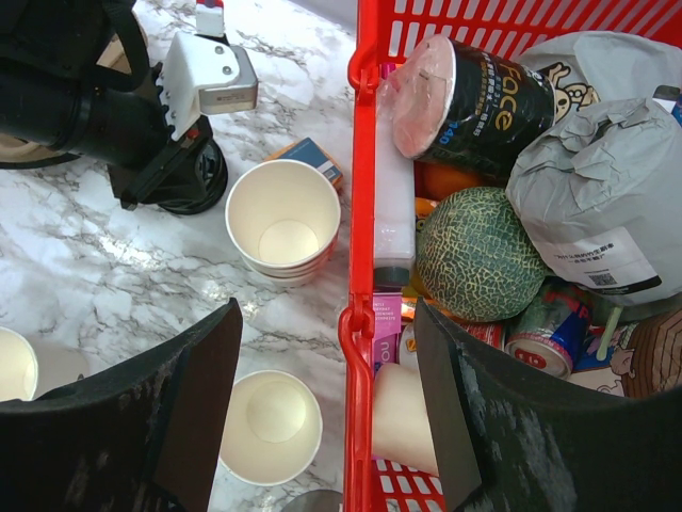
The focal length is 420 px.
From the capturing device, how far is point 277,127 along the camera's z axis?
520 millimetres

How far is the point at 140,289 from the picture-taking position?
0.46 meters

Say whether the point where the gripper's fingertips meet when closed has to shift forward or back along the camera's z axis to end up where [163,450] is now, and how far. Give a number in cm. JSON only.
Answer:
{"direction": "back", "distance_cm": 6.4}

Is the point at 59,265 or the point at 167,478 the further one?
the point at 59,265

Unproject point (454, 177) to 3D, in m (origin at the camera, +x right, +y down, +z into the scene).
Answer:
(0.114, -0.083, 0.431)

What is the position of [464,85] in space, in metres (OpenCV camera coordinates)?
(0.090, -0.128, 0.310)

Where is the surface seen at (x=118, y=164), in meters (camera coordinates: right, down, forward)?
(-0.174, -0.072, 0.321)

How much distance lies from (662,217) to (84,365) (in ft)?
1.70

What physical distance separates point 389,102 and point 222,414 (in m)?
0.32

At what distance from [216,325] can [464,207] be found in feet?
0.88

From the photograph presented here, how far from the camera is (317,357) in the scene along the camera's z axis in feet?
1.50

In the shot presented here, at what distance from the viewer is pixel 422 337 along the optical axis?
13.5cm

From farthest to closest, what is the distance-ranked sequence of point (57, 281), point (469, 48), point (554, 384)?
point (57, 281) > point (469, 48) > point (554, 384)

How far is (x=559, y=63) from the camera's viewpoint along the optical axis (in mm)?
348

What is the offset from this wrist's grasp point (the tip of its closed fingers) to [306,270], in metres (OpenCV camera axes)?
(-0.025, -0.010, 0.193)

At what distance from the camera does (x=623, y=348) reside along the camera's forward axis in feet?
0.96

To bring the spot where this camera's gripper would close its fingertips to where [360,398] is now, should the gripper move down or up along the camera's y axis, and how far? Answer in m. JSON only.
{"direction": "down", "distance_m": 0.053}

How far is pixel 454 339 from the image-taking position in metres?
0.11

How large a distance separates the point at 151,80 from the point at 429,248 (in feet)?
0.84

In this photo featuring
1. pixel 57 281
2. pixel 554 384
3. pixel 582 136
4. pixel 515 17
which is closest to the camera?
pixel 554 384

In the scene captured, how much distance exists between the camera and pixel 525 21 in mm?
377

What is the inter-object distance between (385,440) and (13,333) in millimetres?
310

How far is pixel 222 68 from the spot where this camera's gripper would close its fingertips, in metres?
0.21

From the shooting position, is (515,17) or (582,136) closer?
(582,136)

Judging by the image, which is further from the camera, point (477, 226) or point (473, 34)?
point (473, 34)

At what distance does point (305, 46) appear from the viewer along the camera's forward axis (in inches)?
21.72

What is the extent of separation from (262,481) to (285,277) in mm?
161
